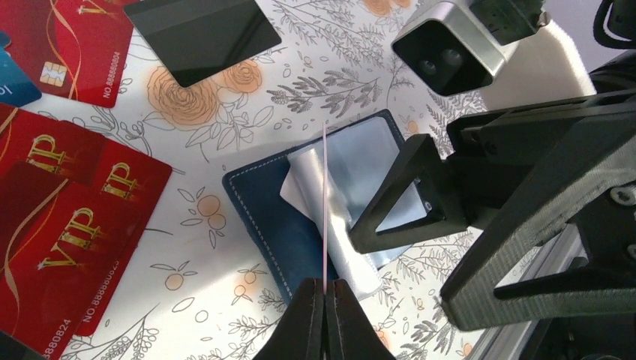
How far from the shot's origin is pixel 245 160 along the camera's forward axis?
19.7 cm

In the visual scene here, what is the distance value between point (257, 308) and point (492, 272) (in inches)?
5.03

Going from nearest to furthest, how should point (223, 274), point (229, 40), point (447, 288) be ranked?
point (447, 288), point (223, 274), point (229, 40)

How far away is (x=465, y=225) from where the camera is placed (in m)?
0.202

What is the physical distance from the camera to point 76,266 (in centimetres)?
14.1

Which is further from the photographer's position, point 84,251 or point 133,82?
point 133,82

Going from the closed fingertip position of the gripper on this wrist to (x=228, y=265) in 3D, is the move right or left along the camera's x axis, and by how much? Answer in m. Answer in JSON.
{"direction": "left", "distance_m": 0.052}

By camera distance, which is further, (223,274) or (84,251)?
(223,274)

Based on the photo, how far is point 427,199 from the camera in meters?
0.204

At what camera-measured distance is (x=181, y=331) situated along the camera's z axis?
6.26 inches

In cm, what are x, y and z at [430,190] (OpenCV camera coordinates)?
(6.7, 0.7, 19.6)

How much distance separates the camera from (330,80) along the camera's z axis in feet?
0.820

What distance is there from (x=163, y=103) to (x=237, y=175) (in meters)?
0.057

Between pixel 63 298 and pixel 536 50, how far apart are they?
22.7cm

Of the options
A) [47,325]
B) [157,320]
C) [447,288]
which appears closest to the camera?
[447,288]

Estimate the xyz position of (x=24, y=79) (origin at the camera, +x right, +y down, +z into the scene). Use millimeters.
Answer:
(-134, -45, 146)

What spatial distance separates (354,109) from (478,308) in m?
0.183

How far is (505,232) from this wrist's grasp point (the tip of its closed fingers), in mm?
60

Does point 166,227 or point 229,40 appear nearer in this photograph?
point 166,227

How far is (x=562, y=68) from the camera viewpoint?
0.135 m

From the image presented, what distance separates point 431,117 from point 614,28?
0.159 meters

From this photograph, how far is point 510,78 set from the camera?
15.5cm

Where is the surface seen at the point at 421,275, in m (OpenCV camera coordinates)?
(0.081, 0.077, 0.257)

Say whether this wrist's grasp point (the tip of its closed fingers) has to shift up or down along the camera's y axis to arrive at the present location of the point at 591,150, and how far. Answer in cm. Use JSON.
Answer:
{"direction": "up", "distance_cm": 4.3}

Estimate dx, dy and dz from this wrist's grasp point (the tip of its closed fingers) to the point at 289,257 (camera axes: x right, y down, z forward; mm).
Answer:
(-19, 10, 90)

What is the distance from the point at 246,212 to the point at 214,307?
52mm

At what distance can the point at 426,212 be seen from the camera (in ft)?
0.693
